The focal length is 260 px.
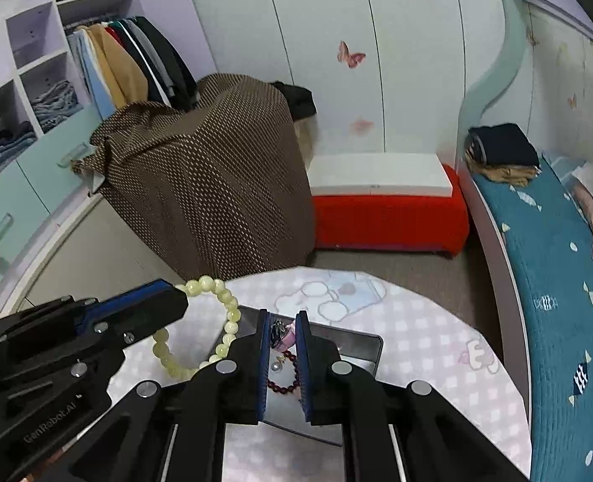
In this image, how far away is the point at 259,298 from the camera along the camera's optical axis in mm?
324

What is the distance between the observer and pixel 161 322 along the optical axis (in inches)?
4.13

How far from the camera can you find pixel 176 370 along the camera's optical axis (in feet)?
0.411

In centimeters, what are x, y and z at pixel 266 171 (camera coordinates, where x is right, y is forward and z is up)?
(-8.7, 73.8, 20.4)

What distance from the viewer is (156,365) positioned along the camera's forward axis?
10.80 inches

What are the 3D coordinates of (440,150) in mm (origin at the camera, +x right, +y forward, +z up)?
(708, 1072, 446)

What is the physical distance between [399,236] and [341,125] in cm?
57.8

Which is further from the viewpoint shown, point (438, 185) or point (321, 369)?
point (438, 185)

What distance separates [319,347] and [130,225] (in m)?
0.908

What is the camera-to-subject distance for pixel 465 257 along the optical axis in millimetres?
1073

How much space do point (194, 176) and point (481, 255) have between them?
1282mm

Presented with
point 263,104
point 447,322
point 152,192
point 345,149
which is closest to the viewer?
point 447,322

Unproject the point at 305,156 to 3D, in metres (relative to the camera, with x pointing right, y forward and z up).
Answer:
(0.045, 1.196, 0.406)

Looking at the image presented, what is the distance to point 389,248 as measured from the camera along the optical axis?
114.5 cm

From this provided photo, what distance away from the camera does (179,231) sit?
75.5 centimetres

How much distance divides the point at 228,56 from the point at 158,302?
1.257 m

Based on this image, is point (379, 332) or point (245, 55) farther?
point (245, 55)

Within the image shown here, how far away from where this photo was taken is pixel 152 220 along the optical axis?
0.769 metres

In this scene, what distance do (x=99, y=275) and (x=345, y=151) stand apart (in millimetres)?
1191

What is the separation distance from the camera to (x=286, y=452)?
7.23 inches

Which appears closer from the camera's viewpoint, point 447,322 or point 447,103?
point 447,322

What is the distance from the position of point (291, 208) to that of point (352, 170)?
15.05 inches

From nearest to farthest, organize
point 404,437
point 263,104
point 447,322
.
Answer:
1. point 404,437
2. point 447,322
3. point 263,104
